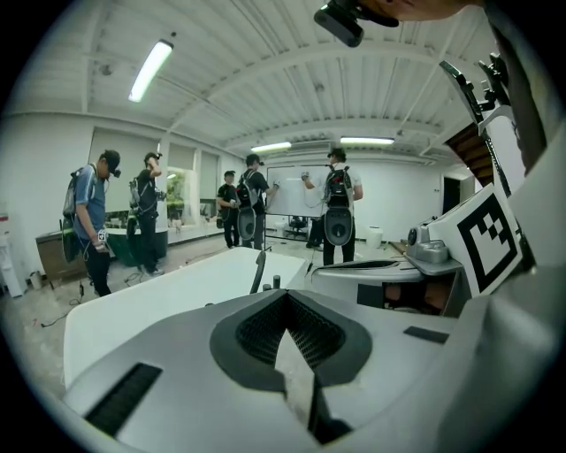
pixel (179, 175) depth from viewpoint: 2729 mm
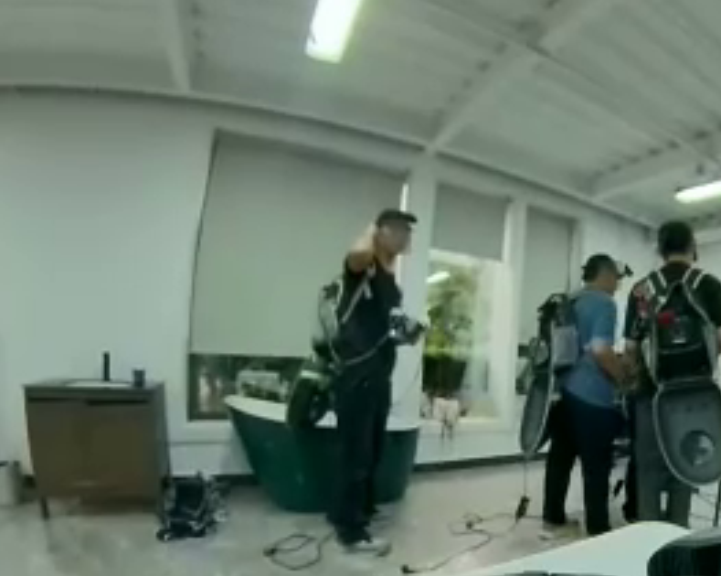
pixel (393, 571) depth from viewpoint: 1658 mm
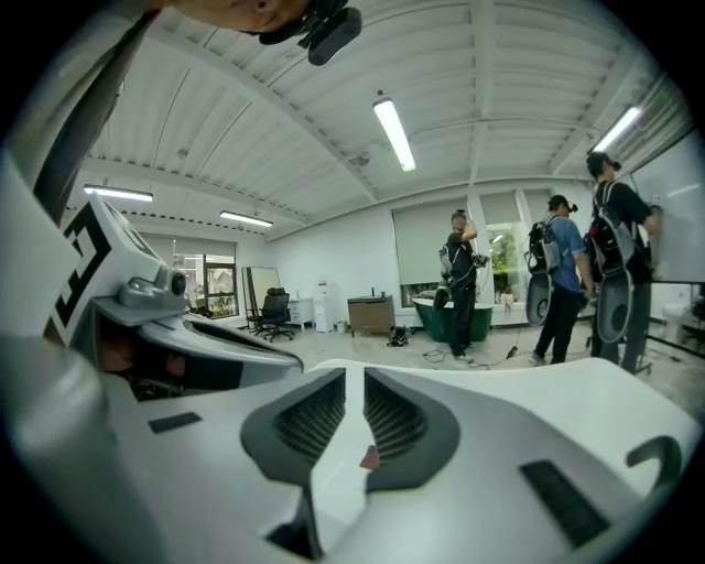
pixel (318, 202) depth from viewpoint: 3289 mm
